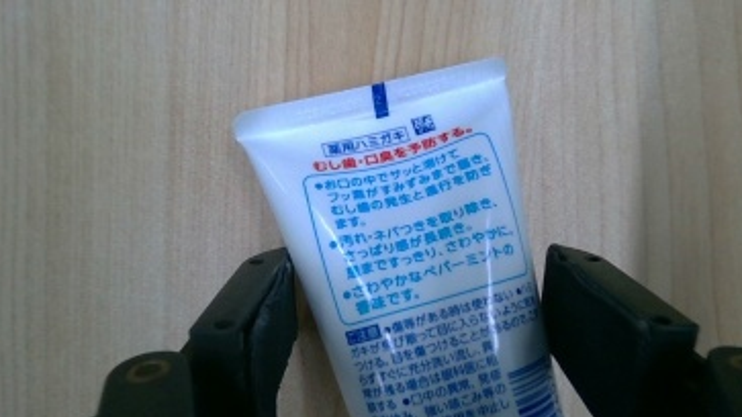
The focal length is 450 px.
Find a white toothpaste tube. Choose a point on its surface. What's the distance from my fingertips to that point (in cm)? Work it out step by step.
Where the fingertips would meet: pixel (416, 271), depth ≈ 11.2 cm
White toothpaste tube: pixel (383, 160), depth ≈ 9.6 cm
Ahead = object depth − fingertip depth = 9.6 − 11.2 = -1.6 cm
Right of the fingertips ≈ -0.8 cm
Down from the fingertips ≈ -2.5 cm
Distance = √(ahead² + right² + down²) = √((-1.6)² + (-0.8)² + (-2.5)²) = 3.1 cm
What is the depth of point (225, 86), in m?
0.10
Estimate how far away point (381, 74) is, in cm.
10.6
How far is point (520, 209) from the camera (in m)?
0.09
